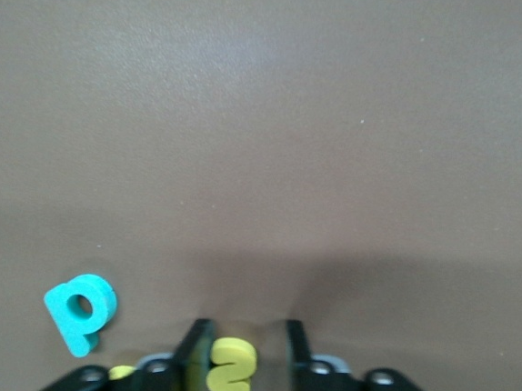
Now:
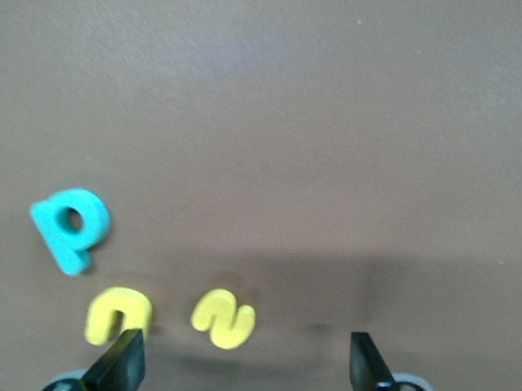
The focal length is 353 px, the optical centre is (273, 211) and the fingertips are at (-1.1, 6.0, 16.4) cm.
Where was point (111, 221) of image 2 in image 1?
[118, 304]
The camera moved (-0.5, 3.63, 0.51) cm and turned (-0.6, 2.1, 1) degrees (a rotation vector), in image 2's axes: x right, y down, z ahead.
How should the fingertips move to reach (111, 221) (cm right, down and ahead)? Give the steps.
Match in image 1: (118, 304)
Lens distortion: small
With the camera's turn undone = (118, 304) rotated by (0.6, -2.1, -1) degrees = (104, 304)
Parallax in y = 304 − 221 = 83 px
Pixels from centre = 304 − 211 = 93 px
Depth = (focal length × move down − pixels from centre × move ahead) / parallax = (353 × 3.63 − 93 × 0.51) / 83 = (1281.39 − 47.43) / 83 = 1233.96 / 83 = 14.9 cm
Right of the camera = (x − centre x) × depth / focal length = (111 − 273) × 14.9 / 353 = -6.8 cm
Down from the camera = (y − centre y) × depth / focal length = (221 − 211) × 14.9 / 353 = 0.4 cm
Offset = (right, down, depth) − fingertips = (-6.8, 0.4, 14.9) − (-1.1, 6.0, 16.4) = (-5.7, -5.6, -1.5) cm
Between the fingers? no
